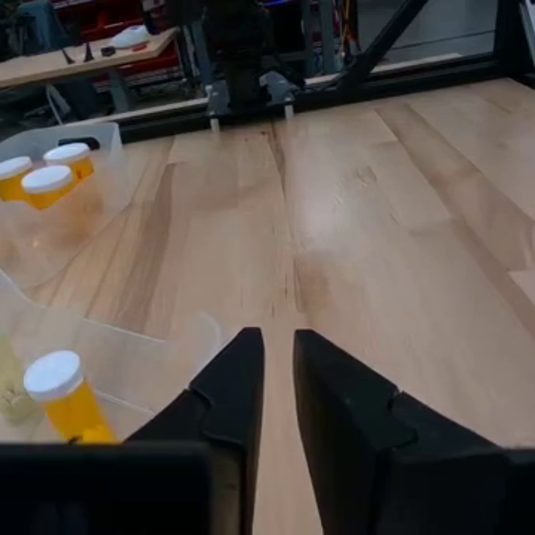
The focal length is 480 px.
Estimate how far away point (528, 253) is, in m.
0.339
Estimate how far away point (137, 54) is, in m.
1.979
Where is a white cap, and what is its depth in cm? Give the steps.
Location: (54, 373)
Endpoints: (26, 388), (79, 365)
Apparent size = √((79 - 26)² + (388 - 365)²) = 58 px
Actual size ≈ 2.5 cm
Distance = focal length × actual size / apparent size = 480 × 2.5 / 58 = 20.7 cm
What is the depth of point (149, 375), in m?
0.302
